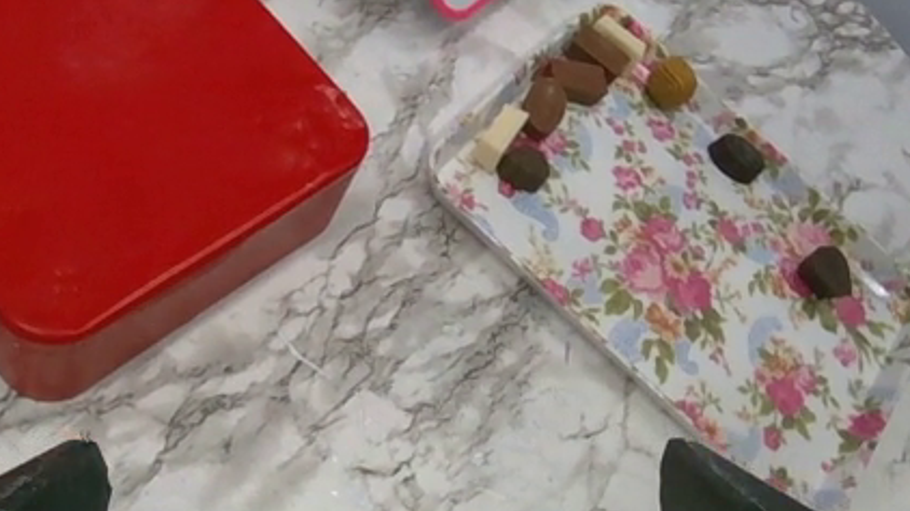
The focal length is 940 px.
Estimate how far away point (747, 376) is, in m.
0.53
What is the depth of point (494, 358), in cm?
47.9
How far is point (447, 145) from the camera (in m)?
0.51
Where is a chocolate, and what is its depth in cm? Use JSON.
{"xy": [736, 154], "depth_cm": 58.9}
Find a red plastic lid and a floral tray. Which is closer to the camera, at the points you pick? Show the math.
Red plastic lid: at (63, 83), depth ~ 38.0 cm
Floral tray: at (660, 251), depth ~ 54.4 cm
Comparison: 38.0 < 54.4
Answer: red plastic lid
